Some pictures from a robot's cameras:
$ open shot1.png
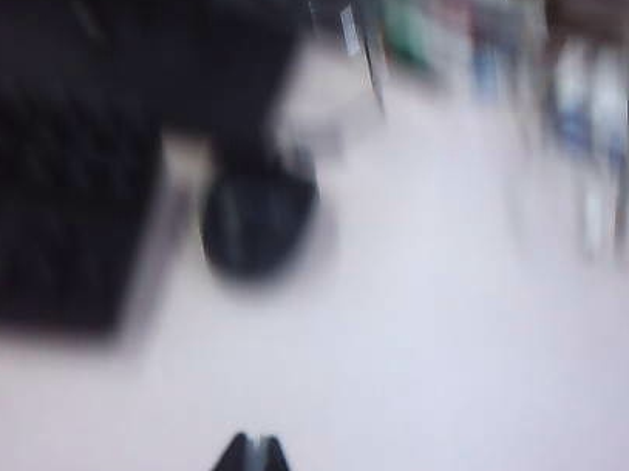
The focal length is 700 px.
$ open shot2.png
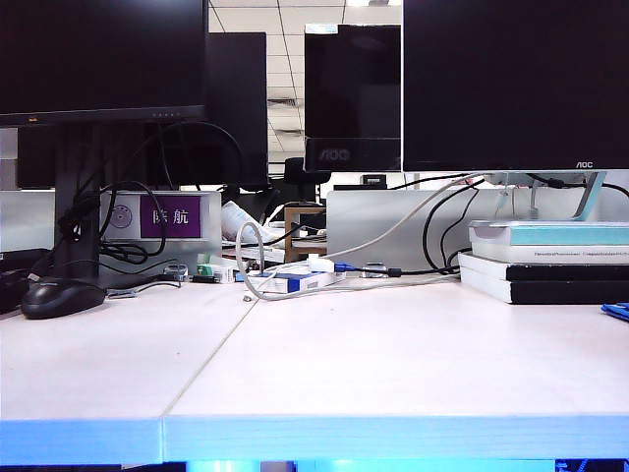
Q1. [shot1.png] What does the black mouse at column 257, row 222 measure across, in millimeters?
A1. about 57 mm

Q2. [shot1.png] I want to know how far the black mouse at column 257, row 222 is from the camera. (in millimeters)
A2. about 355 mm

